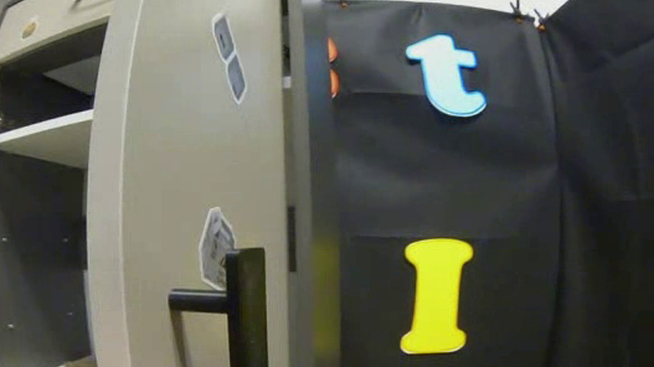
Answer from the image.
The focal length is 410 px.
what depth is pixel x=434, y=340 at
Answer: 32.5 inches.
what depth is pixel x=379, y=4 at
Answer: 42.1 inches.
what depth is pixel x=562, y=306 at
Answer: 31.6 inches.
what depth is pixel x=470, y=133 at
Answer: 36.5 inches.
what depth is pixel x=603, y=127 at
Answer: 30.9 inches.
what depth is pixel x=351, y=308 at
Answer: 33.8 inches.
